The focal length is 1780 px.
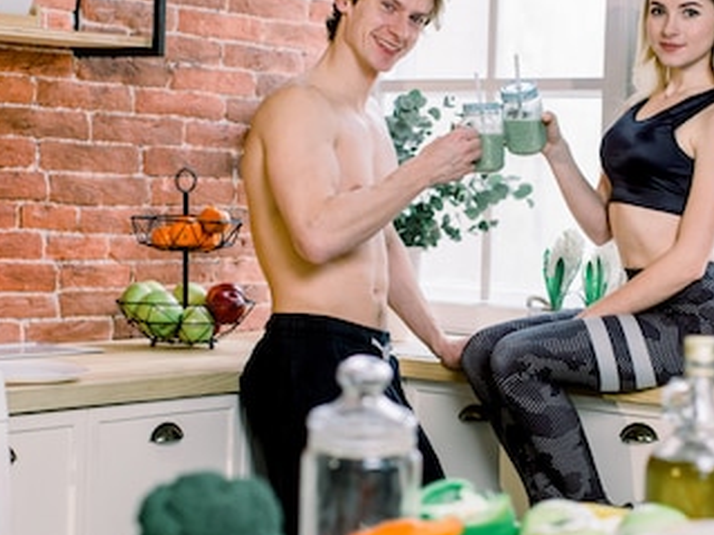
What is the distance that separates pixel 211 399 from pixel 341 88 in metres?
0.74

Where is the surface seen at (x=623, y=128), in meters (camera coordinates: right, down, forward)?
(0.58, -0.30, 3.83)

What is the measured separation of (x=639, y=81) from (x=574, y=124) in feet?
2.37

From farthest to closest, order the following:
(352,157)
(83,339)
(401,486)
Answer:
(83,339) → (352,157) → (401,486)

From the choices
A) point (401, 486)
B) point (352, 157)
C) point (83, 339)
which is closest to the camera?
point (401, 486)

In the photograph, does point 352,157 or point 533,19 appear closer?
point 352,157

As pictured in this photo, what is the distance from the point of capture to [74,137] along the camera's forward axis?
4.27 metres

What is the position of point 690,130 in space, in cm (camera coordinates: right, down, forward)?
(70, -29, 371)

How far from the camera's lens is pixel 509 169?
4.72 m

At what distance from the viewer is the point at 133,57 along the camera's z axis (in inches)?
170

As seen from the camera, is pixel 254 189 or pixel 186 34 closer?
pixel 254 189

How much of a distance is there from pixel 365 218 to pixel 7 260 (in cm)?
106

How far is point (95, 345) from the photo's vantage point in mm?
4206

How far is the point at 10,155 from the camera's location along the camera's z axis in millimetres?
4126

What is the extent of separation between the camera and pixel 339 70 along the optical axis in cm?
371

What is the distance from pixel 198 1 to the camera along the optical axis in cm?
454

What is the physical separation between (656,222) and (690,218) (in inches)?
5.0

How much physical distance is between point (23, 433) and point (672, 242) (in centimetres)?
138

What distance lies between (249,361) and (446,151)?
686mm

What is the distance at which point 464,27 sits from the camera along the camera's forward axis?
4.81 meters

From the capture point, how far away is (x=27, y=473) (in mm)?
3458

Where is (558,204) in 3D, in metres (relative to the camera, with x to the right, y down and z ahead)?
(0.53, -0.17, 4.67)

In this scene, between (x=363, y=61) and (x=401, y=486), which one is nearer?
(x=401, y=486)
